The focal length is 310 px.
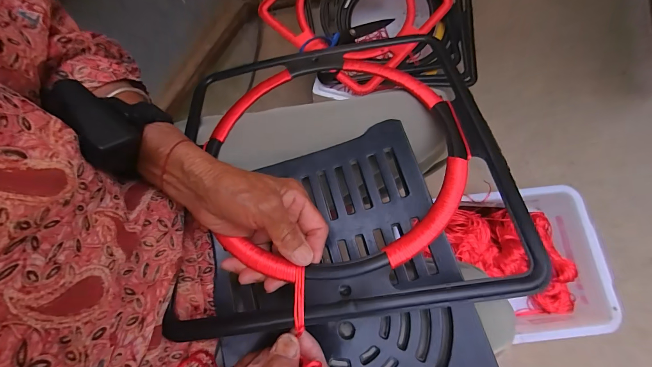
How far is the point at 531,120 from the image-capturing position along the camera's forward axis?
0.832m

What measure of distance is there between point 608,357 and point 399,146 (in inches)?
31.29

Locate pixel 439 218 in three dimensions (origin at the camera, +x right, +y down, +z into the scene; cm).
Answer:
(9.7, 3.0, 26.1)

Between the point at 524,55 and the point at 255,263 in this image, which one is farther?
the point at 524,55

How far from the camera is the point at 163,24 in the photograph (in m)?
0.691

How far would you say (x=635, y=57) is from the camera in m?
0.859

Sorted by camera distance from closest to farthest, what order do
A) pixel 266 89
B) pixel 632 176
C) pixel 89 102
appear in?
pixel 89 102 < pixel 266 89 < pixel 632 176

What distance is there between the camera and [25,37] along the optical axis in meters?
0.220

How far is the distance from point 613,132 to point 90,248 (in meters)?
1.107

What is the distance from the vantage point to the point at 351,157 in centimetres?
33.0

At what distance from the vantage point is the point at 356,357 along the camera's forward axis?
0.284 m

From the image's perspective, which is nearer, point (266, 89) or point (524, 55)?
point (266, 89)

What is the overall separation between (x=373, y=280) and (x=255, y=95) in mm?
252

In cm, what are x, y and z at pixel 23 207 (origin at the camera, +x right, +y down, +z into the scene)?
(-15.7, 1.3, 15.8)

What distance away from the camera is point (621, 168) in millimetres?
772

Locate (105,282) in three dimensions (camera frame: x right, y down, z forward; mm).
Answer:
(-150, 68, 209)

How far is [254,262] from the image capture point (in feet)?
0.876

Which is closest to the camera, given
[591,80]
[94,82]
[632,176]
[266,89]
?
[94,82]

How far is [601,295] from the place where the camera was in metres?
0.640

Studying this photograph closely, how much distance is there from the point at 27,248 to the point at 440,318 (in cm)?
30.3

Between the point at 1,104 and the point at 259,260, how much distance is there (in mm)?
193

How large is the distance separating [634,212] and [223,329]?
98.2 centimetres

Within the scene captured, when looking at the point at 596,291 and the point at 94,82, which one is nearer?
the point at 94,82
